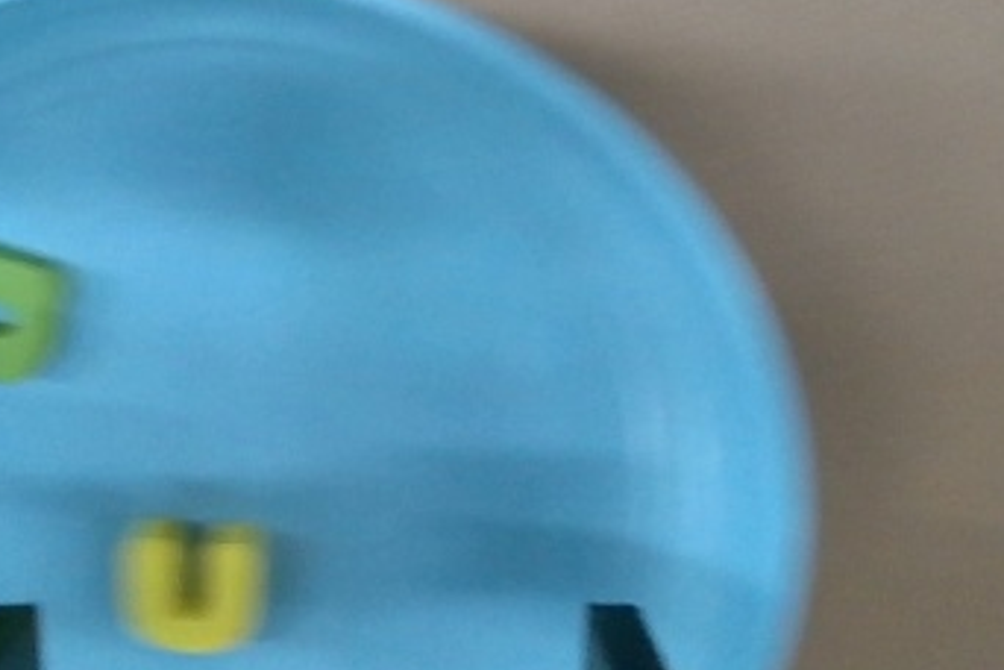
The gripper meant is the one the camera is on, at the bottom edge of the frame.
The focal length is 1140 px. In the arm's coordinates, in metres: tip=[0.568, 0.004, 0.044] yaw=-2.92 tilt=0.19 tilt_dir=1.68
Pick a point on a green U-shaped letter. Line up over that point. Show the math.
Green U-shaped letter: pixel (42, 312)
Going straight down, the gripper lands at: (334, 479)
Error right in the image: about -0.051 m
Error up in the image: about 0.034 m
Image right, in the arm's axes = (cos(yaw), sin(yaw)) = (cos(-2.92), sin(-2.92)) = (-0.976, -0.220)
Image up, in the arm's axes = (-sin(yaw), cos(yaw)) = (0.220, -0.976)
Move = error right * image right + error up * image up = -0.051 * (-0.976, -0.220) + 0.034 * (0.220, -0.976) = (0.057, -0.022) m
Goal = tip + move = (0.568, 0.004) + (0.057, -0.022) = (0.625, -0.018) m
Distance to move = sqrt(0.057^2 + (-0.022)^2) = 0.061 m
Already lined up (within 0.02 m)? 0.061 >= 0.02, so no
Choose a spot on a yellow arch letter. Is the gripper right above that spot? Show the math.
Yellow arch letter: pixel (198, 589)
Going straight down, the gripper lands at: (334, 479)
Error right in the image: about -0.026 m
Error up in the image: about -0.022 m
Image right, in the arm's axes = (cos(yaw), sin(yaw)) = (cos(-2.92), sin(-2.92)) = (-0.976, -0.220)
Image up, in the arm's axes = (-sin(yaw), cos(yaw)) = (0.220, -0.976)
Move = error right * image right + error up * image up = -0.026 * (-0.976, -0.220) + (-0.022) * (0.220, -0.976) = (0.021, 0.027) m
Goal = tip + move = (0.568, 0.004) + (0.021, 0.027) = (0.589, 0.031) m
Distance to move = sqrt(0.021^2 + 0.027^2) = 0.034 m
Lined up (within 0.02 m)? 0.034 >= 0.02, so no
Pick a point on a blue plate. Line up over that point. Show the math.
Blue plate: pixel (406, 263)
Going straight down, the gripper lands at: (334, 479)
Error right in the image: about 0.013 m
Error up in the image: about 0.041 m
Image right, in the arm's axes = (cos(yaw), sin(yaw)) = (cos(-2.92), sin(-2.92)) = (-0.976, -0.220)
Image up, in the arm's axes = (-sin(yaw), cos(yaw)) = (0.220, -0.976)
Move = error right * image right + error up * image up = 0.013 * (-0.976, -0.220) + 0.041 * (0.220, -0.976) = (-0.004, -0.043) m
Goal = tip + move = (0.568, 0.004) + (-0.004, -0.043) = (0.564, -0.039) m
Distance to move = sqrt((-0.004)^2 + (-0.043)^2) = 0.043 m
Already lined up (within 0.02 m)? 0.043 >= 0.02, so no
